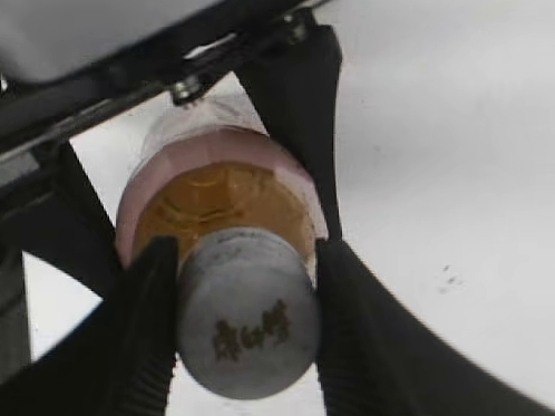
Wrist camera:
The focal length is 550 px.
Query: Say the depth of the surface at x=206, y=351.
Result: approximately 4 inches
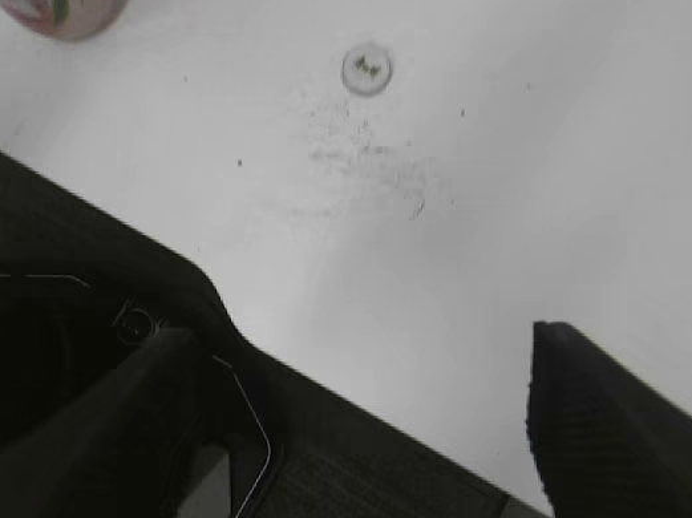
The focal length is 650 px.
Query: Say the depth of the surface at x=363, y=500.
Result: approximately 39 inches
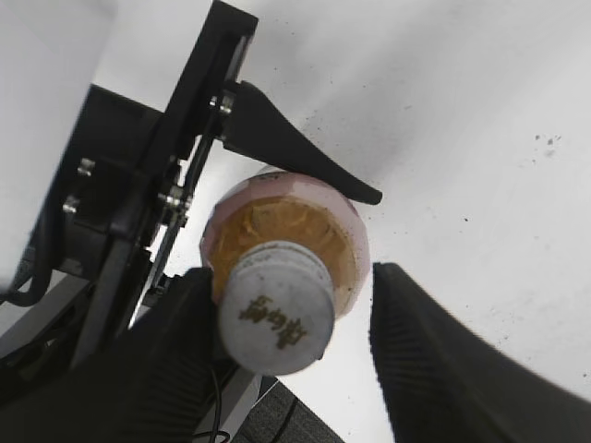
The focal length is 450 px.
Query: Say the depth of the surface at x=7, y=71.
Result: approximately 3 inches
